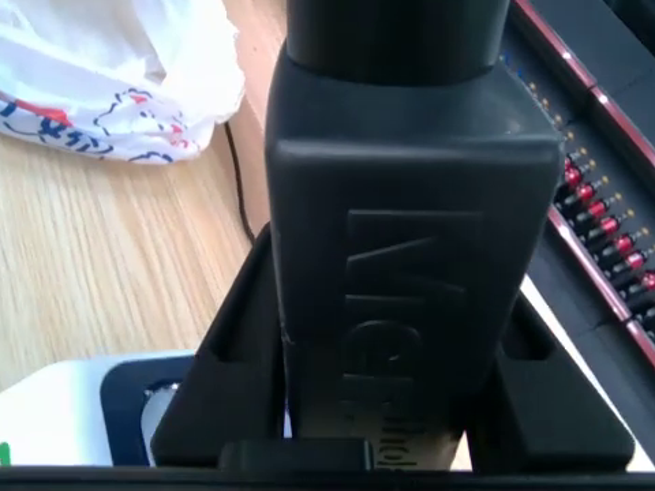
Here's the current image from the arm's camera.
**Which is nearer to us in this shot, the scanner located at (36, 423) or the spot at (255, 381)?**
spot at (255, 381)

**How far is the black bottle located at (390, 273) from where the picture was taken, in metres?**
0.061

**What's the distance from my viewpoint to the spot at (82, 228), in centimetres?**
25.2

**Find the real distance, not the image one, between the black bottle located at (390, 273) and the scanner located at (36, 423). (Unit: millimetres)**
132

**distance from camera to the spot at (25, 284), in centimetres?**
20.7

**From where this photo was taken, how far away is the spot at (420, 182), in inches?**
2.0

